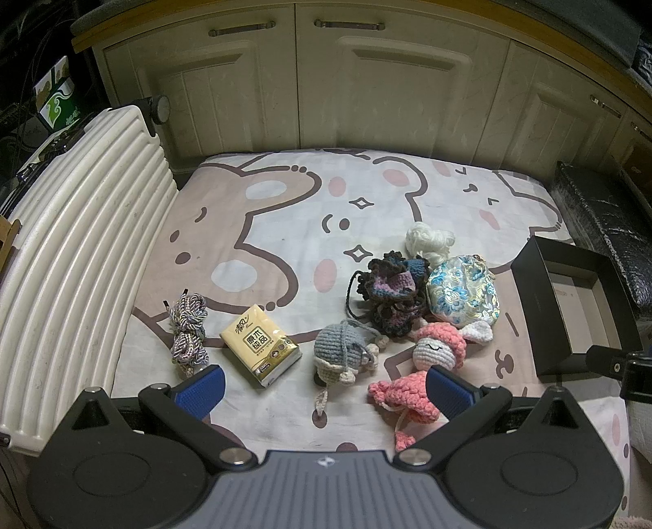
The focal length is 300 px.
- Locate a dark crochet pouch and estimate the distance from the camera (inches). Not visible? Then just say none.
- (x=391, y=293), 11.7 inches
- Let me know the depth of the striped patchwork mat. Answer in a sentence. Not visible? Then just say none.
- none
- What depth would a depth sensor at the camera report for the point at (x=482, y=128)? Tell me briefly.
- Estimated at 18.1 inches.
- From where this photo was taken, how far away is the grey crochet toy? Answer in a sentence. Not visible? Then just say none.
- The grey crochet toy sits about 10.6 inches away.
